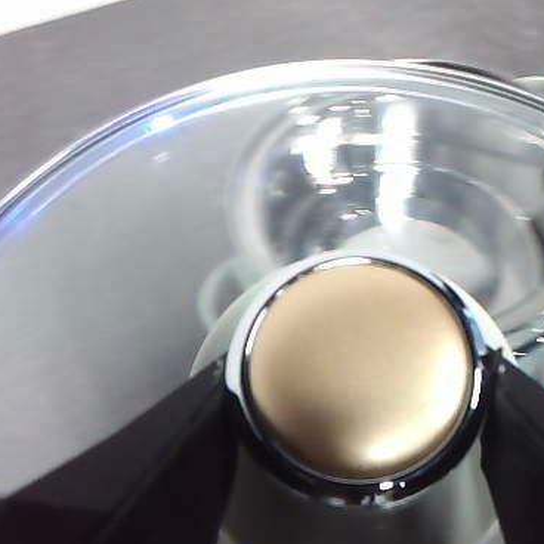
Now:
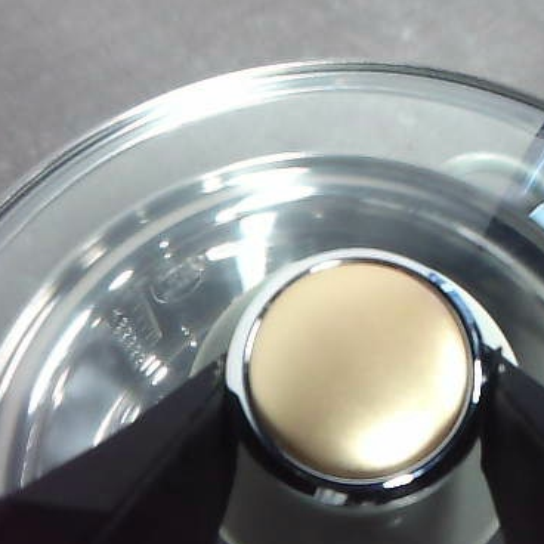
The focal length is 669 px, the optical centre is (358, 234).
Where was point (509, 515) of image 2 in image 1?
on the gripper
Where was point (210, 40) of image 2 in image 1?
[389, 23]
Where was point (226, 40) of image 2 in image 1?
[400, 24]
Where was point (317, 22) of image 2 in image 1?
[467, 18]
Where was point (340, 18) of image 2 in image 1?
[485, 17]
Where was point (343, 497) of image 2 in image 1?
moved
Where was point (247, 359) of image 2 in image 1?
moved
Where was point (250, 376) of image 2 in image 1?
moved
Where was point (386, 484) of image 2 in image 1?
moved
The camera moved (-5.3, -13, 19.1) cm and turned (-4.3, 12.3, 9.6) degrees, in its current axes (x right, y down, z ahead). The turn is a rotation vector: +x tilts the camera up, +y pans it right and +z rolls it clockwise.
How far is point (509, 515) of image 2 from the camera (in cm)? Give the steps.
In image 1: it moves with the camera, so can't triangulate
Depth ≈ 10.6 cm
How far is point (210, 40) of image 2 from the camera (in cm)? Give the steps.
In image 1: (389, 23)
Lens distortion: small
Without the rotation = (389, 23) rotated by (4.3, -12.3, -9.6) degrees = (202, -28)
Shift in y = -28 − 40 = -68 px
Pixels from centre = -28 − 234 = -262 px
Depth = (focal length × move down − pixels from centre × move ahead) ÷ shift = (669 × (-13) − (-262) × 19.1) ÷ (-68) = (-8697 − (-5004.2)) ÷ (-68) = -3692.8 ÷ (-68) = 54.3 cm
